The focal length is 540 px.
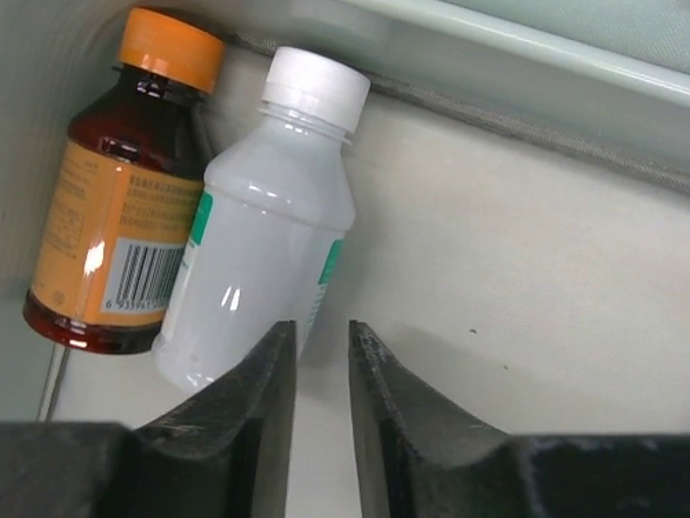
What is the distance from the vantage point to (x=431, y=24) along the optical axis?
0.102 metres

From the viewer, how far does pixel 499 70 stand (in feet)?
0.384

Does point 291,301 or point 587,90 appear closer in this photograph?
point 587,90

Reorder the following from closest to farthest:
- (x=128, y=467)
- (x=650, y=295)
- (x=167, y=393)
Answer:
(x=128, y=467)
(x=650, y=295)
(x=167, y=393)

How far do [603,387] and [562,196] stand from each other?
0.204ft

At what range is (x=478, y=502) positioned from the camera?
0.032m

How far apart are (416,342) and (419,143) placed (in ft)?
0.212

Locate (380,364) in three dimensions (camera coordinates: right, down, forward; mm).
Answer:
(7, 21, 108)

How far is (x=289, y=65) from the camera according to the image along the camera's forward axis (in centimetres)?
14.5

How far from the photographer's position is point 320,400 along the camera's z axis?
0.189 m

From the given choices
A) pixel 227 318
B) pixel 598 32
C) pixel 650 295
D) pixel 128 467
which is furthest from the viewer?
pixel 650 295

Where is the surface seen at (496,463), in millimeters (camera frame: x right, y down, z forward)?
(9, 12, 33)

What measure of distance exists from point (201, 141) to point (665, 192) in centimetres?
13.9

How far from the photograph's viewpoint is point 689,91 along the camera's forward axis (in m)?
0.096

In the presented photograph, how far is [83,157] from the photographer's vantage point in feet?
0.480

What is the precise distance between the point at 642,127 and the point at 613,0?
38 mm

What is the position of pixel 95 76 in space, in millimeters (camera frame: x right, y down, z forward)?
(-77, -57, 165)

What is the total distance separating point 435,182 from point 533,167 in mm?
30

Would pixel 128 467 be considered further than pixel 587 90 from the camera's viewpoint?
No

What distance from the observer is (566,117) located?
137 mm

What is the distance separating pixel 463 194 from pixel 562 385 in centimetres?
6.9

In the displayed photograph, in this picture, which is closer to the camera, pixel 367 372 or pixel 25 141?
pixel 367 372

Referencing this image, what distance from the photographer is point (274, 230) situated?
14.3 cm
